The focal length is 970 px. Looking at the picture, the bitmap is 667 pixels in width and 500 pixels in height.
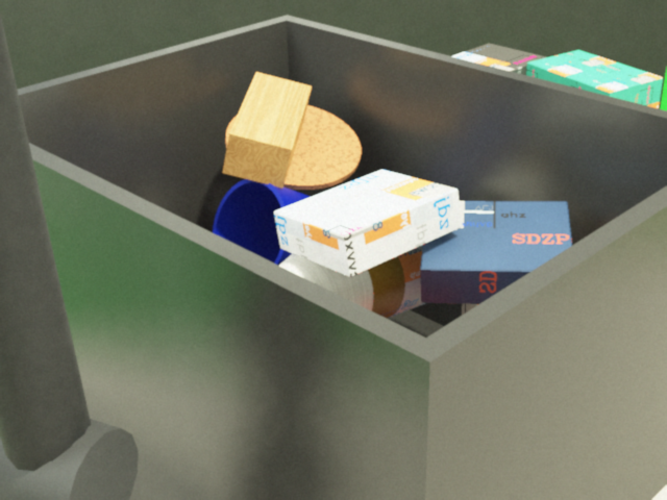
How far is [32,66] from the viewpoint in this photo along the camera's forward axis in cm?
114.8

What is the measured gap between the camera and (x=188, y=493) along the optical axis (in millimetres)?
550

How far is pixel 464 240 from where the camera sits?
597mm

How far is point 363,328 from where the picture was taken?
383mm

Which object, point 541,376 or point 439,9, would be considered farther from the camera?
point 439,9

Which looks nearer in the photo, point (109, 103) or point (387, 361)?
point (387, 361)

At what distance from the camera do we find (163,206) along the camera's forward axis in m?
0.754

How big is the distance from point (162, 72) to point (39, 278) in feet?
1.127

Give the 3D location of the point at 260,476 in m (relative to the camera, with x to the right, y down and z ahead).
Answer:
(-0.037, 0.113, 0.484)

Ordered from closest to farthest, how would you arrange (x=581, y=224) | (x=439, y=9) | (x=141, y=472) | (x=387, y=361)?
(x=387, y=361) < (x=141, y=472) < (x=581, y=224) < (x=439, y=9)

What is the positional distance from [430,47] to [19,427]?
0.907m

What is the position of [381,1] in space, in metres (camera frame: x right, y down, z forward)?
(0.059, -0.304, 1.190)

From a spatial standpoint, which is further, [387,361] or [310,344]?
[310,344]

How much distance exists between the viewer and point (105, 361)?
0.566 meters

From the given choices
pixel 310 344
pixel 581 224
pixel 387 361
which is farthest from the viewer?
pixel 581 224

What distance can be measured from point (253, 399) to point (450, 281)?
0.168 meters

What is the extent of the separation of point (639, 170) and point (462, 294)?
13.7cm

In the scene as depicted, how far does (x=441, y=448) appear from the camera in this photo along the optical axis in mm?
389

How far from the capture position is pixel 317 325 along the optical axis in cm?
40.4

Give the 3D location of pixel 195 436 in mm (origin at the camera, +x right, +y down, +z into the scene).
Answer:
(-74, 100, 519)

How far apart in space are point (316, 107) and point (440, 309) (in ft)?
0.632

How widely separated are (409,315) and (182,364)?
12.84 inches

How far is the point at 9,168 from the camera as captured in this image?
371 mm
